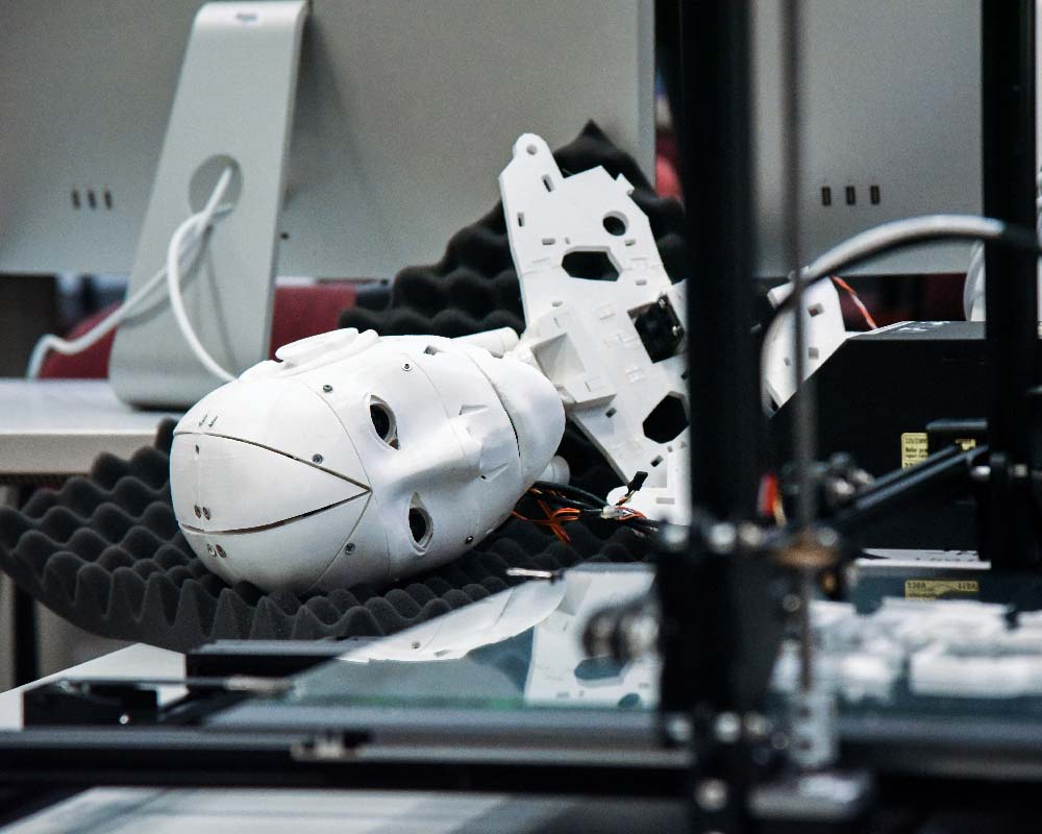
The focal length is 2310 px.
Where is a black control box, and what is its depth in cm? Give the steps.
Location: (901, 415)
Edge pixels: (895, 325), (910, 546)
Apparent size = sqrt((910 - 895)**2 + (546 - 325)**2) = 222 px
True size ~ 13.4 cm
Depth = focal length * true size / apparent size = 2310 * 13.4 / 222 = 139.4 cm
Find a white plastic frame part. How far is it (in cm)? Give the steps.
Location: (599, 318)
Edge pixels: (530, 133), (674, 521)
Apparent size = sqrt((674 - 530)**2 + (521 - 133)**2) = 414 px
True size ~ 27.9 cm
Depth = focal length * true size / apparent size = 2310 * 27.9 / 414 = 155.7 cm
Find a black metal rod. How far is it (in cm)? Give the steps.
Location: (910, 487)
Edge pixels: (830, 524), (987, 449)
Apparent size = sqrt((987 - 830)**2 + (524 - 449)**2) = 174 px
True size ~ 8.2 cm
Depth = focal length * true size / apparent size = 2310 * 8.2 / 174 = 108.9 cm
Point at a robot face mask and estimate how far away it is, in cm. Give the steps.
Location: (358, 458)
Edge pixels: (174, 501), (562, 411)
Apparent size = sqrt((562 - 174)**2 + (501 - 411)**2) = 398 px
True size ~ 22.4 cm
Depth = focal length * true size / apparent size = 2310 * 22.4 / 398 = 130.0 cm
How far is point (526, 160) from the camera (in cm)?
164.7
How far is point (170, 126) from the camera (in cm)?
186.1
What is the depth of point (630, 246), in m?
1.603
